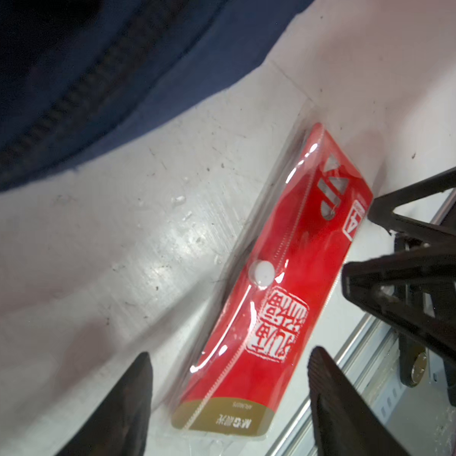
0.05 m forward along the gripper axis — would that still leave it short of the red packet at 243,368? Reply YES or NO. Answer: NO
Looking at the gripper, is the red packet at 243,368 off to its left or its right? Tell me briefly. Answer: Easy: right.
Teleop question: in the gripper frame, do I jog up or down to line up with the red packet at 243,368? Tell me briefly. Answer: It's down in the gripper's frame.
